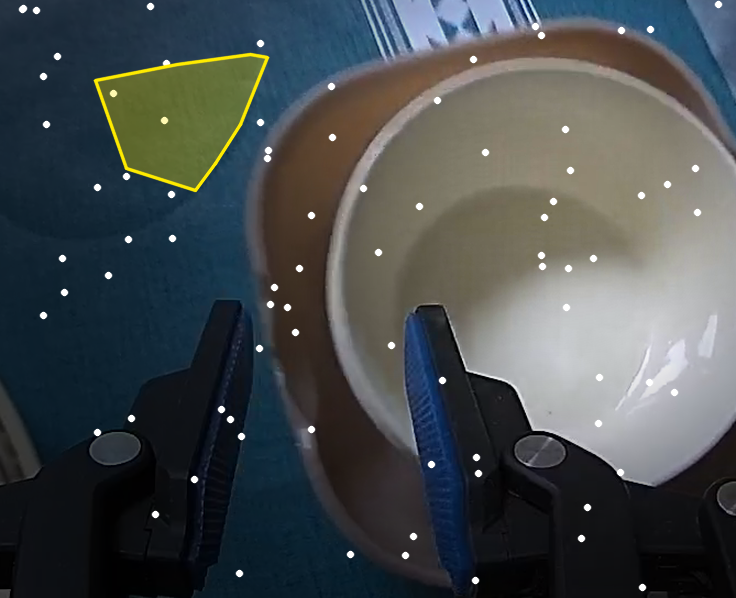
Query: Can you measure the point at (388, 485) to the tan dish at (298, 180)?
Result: 79 millimeters
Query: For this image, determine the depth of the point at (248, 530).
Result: 221 millimeters
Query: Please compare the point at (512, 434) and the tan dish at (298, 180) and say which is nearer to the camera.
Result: the point at (512, 434)
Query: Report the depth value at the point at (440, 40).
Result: 254 millimeters
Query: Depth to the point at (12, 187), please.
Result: 236 millimeters
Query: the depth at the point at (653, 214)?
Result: 153 millimeters
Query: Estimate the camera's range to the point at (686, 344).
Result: 148 millimeters
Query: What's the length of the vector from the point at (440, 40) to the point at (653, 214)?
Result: 138 millimeters
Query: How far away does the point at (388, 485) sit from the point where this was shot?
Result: 165 millimeters
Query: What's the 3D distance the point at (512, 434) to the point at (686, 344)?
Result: 84 millimeters
